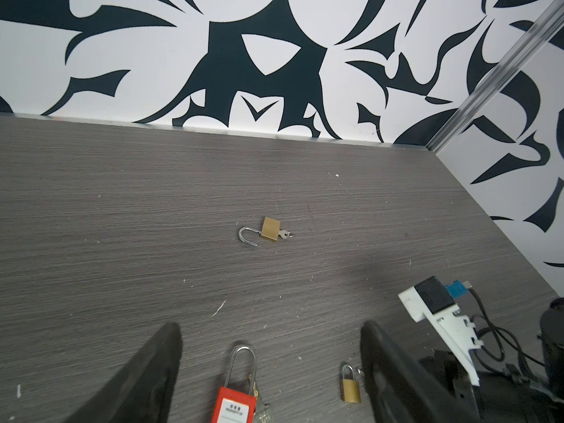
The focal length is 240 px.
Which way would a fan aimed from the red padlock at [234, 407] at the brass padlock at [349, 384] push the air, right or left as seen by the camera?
right
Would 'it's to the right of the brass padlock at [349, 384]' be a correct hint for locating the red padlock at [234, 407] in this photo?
no
